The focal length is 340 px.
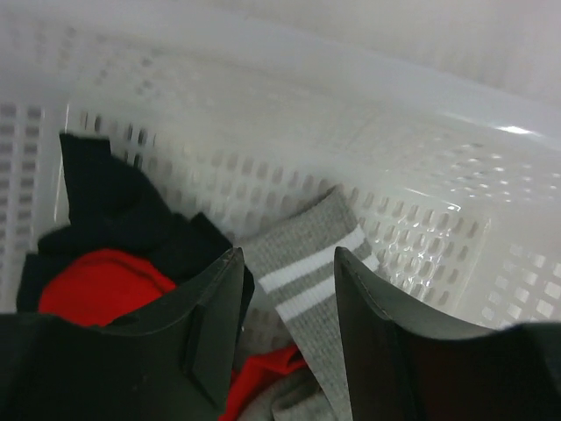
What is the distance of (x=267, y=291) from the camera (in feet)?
0.685

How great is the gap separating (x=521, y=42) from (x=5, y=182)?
0.300 metres

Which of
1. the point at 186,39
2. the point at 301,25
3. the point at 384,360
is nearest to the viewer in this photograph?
the point at 384,360

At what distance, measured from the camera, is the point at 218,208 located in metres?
0.215

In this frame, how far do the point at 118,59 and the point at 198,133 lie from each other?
2.94 inches

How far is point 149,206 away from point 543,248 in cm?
20.9

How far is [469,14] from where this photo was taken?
0.609ft

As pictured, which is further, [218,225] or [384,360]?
[218,225]

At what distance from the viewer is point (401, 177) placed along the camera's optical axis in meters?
0.205

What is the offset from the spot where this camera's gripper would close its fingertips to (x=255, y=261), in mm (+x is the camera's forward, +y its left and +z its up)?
(56, 19, -11)

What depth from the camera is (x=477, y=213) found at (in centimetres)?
20.8

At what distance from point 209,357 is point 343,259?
59 millimetres

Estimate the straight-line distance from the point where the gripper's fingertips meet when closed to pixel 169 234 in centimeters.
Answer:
7.8

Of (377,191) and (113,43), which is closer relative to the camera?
(113,43)

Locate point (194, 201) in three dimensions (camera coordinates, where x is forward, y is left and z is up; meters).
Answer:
(0.215, 0.057, 0.006)

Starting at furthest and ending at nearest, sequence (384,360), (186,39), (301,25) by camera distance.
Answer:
(301,25), (186,39), (384,360)

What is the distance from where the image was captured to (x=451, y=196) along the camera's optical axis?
8.06 inches

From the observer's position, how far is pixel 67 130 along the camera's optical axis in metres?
0.208

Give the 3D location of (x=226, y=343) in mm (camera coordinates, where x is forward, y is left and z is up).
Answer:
(112, 19, -43)

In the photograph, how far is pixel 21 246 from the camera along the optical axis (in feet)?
0.704

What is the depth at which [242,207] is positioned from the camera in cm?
21.4

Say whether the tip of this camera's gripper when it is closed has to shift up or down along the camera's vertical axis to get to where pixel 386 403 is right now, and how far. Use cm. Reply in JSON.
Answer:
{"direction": "down", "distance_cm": 2.1}

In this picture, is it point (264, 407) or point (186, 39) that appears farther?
point (264, 407)

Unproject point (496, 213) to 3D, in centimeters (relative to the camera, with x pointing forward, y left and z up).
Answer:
(20.3, -12.7, -0.1)

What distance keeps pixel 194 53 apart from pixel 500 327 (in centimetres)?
20.6

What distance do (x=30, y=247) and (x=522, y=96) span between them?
1.027 ft

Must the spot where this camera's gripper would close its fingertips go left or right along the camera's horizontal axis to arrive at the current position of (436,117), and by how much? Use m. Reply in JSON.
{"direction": "right", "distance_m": 0.046}
